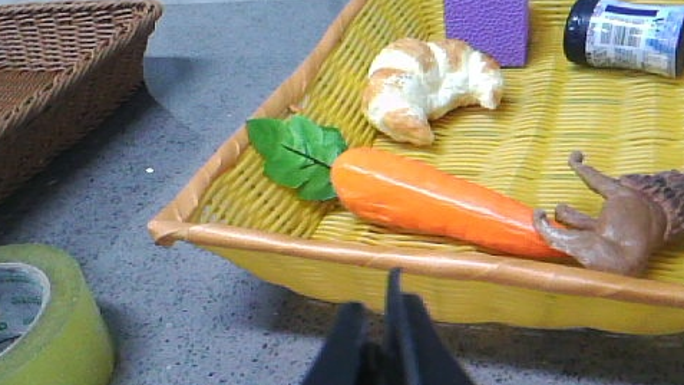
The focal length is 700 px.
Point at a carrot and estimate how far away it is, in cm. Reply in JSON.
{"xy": [390, 190], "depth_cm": 37.5}
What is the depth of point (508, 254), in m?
0.356
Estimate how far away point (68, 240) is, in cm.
45.0
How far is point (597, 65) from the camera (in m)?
0.504
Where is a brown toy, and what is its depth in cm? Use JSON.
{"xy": [651, 211], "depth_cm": 33.2}
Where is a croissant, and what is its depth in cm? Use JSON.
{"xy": [419, 79], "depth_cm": 46.7}
